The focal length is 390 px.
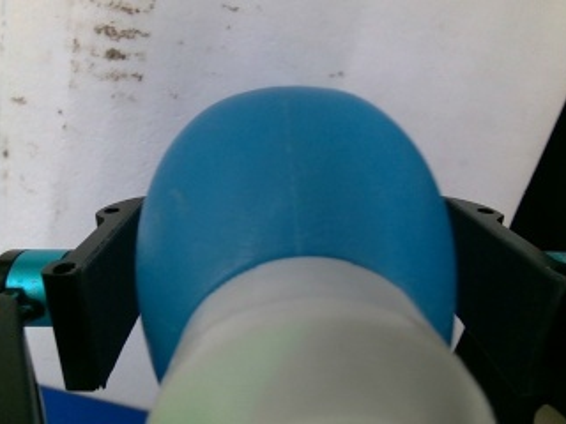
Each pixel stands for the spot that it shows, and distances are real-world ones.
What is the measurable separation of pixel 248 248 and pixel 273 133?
0.026 metres

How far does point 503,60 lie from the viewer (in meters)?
0.213

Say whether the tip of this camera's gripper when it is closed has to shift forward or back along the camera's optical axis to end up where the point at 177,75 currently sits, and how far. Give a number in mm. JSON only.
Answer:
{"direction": "forward", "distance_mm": 87}

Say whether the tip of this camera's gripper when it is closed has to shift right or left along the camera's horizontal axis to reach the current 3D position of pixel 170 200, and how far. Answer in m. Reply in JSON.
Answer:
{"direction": "left", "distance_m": 0.026}

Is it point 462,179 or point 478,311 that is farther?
point 462,179

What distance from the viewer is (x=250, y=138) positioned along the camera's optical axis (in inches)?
3.14

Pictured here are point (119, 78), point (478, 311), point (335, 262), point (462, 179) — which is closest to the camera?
point (335, 262)

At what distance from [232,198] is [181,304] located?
0.023 meters

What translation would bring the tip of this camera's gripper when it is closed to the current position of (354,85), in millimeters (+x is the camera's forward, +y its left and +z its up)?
(97, -36, 76)

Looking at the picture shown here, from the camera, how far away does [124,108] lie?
0.204 m

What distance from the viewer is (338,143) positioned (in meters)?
0.082

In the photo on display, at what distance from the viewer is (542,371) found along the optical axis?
3.09 inches

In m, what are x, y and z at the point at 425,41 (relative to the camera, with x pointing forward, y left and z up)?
(0.209, -0.076, 0.091)

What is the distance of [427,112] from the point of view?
0.706 feet

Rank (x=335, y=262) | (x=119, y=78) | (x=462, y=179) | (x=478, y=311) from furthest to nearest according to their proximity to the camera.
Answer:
(x=462, y=179)
(x=119, y=78)
(x=478, y=311)
(x=335, y=262)

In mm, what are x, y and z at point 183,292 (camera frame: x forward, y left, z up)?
(72, 19, -15)

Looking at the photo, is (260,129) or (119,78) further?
(119,78)

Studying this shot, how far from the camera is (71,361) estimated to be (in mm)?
76

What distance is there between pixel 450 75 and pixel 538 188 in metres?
0.112

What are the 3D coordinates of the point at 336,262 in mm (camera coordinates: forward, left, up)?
(68, -9, -9)

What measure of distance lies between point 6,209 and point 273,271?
0.221 m

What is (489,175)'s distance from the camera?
224 mm

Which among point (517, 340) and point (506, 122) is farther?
point (506, 122)

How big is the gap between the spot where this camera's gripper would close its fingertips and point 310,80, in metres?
0.123

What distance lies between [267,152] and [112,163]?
16.4 cm

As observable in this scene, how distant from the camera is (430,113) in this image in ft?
0.707

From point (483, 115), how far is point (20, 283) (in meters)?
0.227
